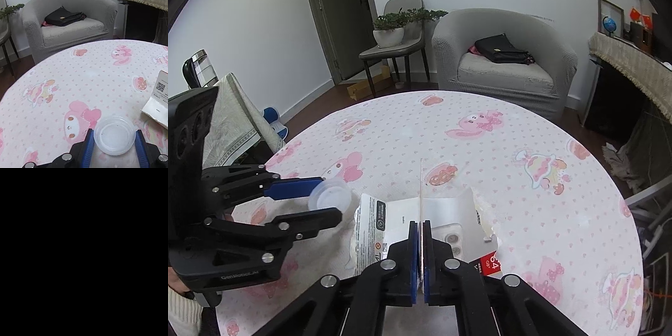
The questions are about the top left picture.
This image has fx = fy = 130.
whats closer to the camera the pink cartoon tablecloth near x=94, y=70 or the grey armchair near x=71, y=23 the pink cartoon tablecloth
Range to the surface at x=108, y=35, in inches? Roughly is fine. 40 in
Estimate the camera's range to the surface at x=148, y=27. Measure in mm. 1315 mm
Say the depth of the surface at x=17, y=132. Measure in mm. 148 mm
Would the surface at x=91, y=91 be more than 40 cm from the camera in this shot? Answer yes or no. no
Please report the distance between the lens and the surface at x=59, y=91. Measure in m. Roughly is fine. 0.19 m
